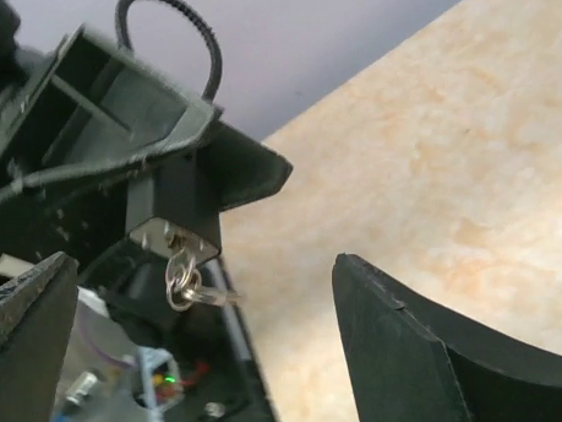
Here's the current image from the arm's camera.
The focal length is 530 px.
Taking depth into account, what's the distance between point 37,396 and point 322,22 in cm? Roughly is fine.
71cm
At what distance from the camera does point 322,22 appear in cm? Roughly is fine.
75cm
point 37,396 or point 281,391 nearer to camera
point 37,396
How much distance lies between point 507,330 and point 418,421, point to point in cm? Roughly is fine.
40cm
